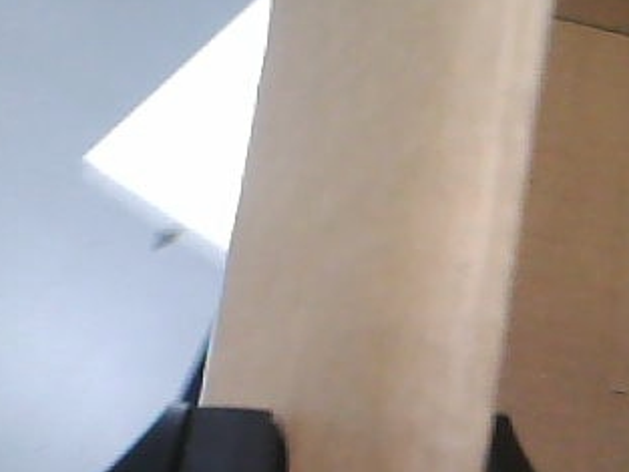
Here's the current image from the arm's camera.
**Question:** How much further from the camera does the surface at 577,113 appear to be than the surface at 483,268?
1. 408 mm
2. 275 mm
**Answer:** 2. 275 mm

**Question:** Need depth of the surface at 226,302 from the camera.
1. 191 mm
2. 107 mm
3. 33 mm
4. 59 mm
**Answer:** 1. 191 mm

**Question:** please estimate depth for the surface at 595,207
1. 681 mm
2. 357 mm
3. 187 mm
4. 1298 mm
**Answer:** 2. 357 mm

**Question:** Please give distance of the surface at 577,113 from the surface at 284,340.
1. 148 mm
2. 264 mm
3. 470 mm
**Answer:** 2. 264 mm

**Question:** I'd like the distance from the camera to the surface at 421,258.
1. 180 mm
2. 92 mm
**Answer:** 2. 92 mm

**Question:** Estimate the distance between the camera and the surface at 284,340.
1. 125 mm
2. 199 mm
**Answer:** 1. 125 mm

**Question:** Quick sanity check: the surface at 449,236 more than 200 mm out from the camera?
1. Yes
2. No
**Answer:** 2. No

